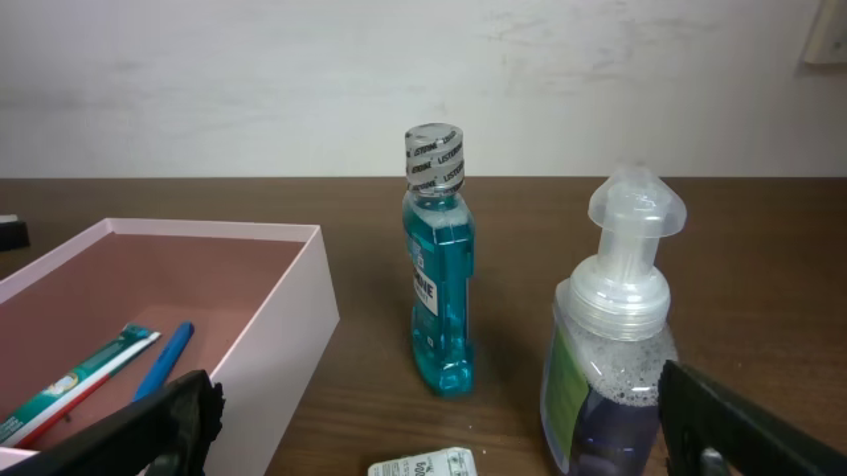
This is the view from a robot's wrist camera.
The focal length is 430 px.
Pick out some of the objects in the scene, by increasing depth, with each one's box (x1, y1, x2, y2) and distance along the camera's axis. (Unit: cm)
- clear soap pump bottle: [541, 167, 687, 476]; 18.0 cm
- blue mouthwash bottle: [402, 123, 475, 397]; 22.7 cm
- green toothpaste tube: [0, 324, 160, 448]; 28.1 cm
- blue pen: [134, 321, 193, 402]; 31.2 cm
- pink box: [0, 218, 339, 476]; 36.9 cm

